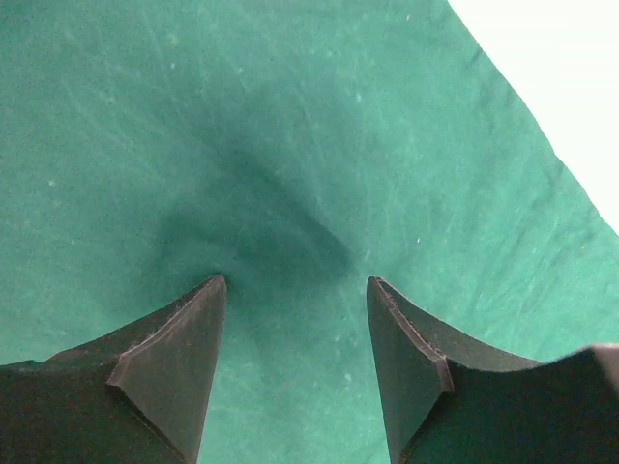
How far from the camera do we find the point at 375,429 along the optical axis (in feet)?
0.605

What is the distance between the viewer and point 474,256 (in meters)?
0.172

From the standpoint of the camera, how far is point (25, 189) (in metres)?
0.130

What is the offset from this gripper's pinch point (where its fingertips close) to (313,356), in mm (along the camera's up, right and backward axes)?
(-34, 7, -19)

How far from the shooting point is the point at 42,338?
143 mm

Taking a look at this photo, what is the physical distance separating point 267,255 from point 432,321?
0.249ft

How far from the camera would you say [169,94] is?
0.132 m

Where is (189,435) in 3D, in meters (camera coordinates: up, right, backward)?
(-0.056, -0.035, -0.105)

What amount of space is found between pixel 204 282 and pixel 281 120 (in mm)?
67

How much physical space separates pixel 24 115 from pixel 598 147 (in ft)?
0.763

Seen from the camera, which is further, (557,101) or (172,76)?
(557,101)

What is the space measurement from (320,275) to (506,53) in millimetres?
119

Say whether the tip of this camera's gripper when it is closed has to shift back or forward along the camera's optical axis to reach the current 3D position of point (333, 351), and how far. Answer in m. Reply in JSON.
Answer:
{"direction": "forward", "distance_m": 0.020}

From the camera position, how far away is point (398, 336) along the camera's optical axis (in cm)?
9.3

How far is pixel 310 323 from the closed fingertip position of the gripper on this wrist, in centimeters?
2.5

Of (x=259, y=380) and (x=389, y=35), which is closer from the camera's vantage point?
(x=389, y=35)

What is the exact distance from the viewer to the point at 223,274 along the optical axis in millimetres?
152

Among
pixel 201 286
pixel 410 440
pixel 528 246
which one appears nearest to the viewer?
pixel 410 440

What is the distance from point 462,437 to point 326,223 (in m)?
0.104

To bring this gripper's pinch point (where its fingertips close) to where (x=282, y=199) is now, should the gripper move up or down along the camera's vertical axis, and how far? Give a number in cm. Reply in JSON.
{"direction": "up", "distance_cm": 3.3}

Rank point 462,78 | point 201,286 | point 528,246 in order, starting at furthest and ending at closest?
1. point 528,246
2. point 462,78
3. point 201,286

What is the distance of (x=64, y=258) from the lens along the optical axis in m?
0.138

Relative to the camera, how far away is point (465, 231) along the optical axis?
0.553 feet

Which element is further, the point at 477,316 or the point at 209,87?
the point at 477,316

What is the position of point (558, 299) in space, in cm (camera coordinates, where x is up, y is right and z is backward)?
(-3.1, 12.3, -18.8)

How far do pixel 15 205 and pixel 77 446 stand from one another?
0.106 metres

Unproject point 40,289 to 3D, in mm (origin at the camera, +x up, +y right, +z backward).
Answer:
(-20, -101, -138)
